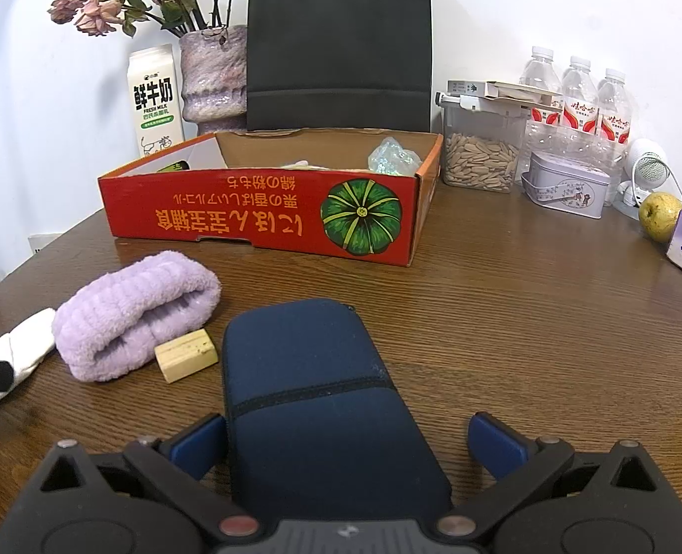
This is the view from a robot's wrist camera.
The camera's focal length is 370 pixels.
> Is the brown wooden table at x=522, y=320 farther from the camera than the small wooden block at x=186, y=354, or is it the other way around?
brown wooden table
> How far from the camera would you say the dark blue zip case at x=318, y=394 is? [m]
0.13
> i need the depth for the shiny crumpled wrapper at x=393, y=155
[m]
0.39
> Tell me the distance from the viewpoint to the red cardboard box at x=258, y=215. [m]
0.29
> What distance is the point at x=622, y=314 from the camera at? [m]
0.22
> I want to know how far the point at x=291, y=435 is from the camera. [m]
0.11
> Estimate depth: the point at x=81, y=315. [m]
0.16
> Given the point at x=325, y=321 and the point at x=571, y=203, return the one farther from the camera.
point at x=571, y=203
